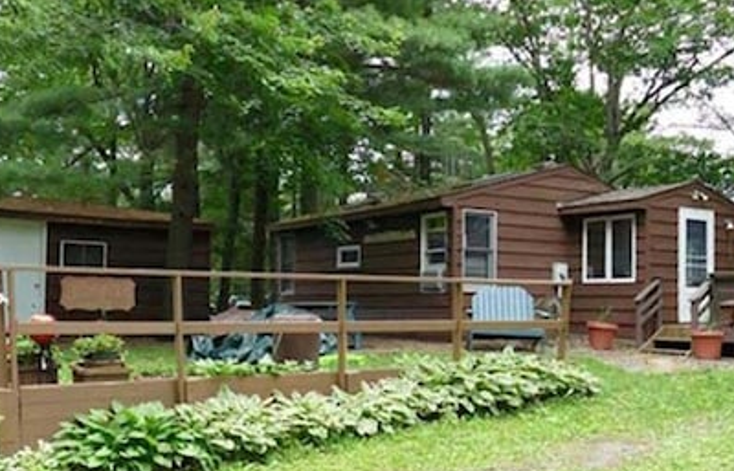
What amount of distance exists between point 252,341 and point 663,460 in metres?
5.29

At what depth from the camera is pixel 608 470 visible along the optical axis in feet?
17.1

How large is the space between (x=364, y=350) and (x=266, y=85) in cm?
393

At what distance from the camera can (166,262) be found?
1533cm

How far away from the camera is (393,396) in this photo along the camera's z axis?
6784mm

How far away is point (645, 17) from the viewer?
20261 millimetres

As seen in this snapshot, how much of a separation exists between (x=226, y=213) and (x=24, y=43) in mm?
12185

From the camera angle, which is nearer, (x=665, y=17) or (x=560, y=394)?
(x=560, y=394)

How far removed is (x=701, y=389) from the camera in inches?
328

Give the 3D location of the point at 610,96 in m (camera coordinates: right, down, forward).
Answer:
(6.26, -3.57, 21.46)

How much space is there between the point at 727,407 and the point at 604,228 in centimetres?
674

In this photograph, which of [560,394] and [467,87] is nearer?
[560,394]

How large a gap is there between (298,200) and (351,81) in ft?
28.2

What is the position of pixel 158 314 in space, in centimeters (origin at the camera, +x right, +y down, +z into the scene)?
(-388, 148, 1531)

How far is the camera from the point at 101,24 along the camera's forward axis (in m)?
9.76

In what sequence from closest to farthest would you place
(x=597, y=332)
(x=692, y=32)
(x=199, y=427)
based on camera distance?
1. (x=199, y=427)
2. (x=597, y=332)
3. (x=692, y=32)

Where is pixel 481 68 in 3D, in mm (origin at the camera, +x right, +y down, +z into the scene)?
(1852, -2682, 13480)

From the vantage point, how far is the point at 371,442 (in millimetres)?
6144

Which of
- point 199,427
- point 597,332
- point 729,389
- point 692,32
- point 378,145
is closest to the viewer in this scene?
point 199,427

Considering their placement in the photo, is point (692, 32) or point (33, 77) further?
point (692, 32)

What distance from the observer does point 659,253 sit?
13168mm

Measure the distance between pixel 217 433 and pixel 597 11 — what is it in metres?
17.9

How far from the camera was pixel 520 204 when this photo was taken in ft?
45.0
